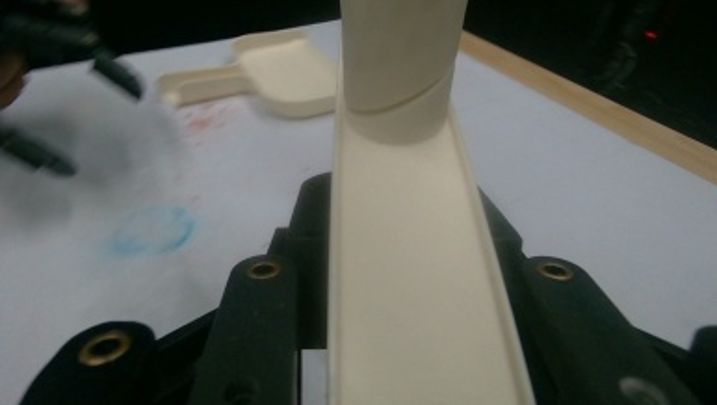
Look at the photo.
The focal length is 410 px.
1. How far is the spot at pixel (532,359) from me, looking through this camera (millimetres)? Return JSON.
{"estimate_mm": 66}
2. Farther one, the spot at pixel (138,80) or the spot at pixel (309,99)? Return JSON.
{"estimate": "spot at pixel (309,99)"}
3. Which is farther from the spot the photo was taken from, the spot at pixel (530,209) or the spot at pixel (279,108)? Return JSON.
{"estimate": "spot at pixel (279,108)"}
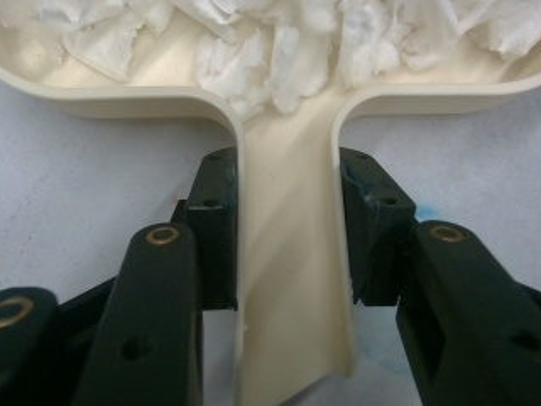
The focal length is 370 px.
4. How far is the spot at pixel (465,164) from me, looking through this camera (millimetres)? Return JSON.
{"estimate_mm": 115}
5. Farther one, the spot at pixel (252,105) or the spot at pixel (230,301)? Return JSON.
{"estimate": "spot at pixel (252,105)"}
